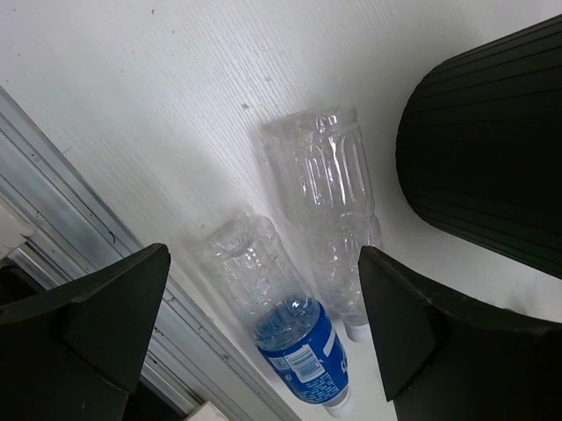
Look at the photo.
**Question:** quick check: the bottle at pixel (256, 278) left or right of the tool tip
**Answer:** Left.

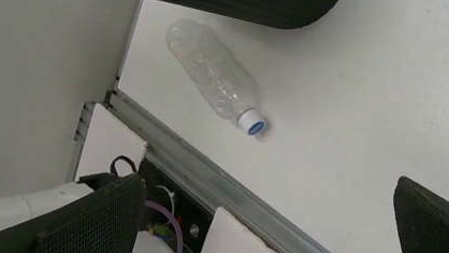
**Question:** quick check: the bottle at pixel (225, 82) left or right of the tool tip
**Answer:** Left.

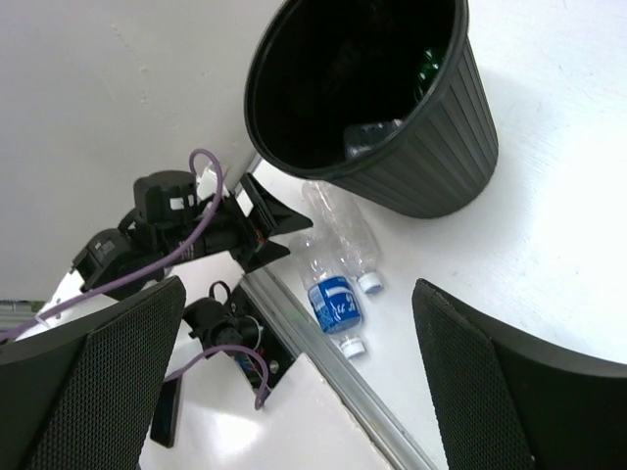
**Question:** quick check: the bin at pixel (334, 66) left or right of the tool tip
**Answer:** Right.

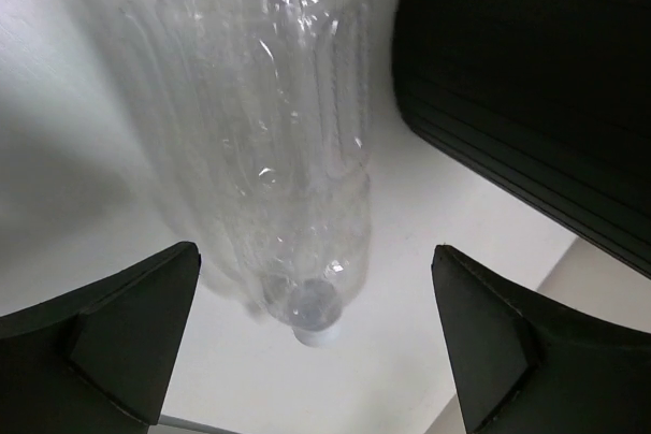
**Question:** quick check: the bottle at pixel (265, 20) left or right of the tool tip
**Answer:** Left.

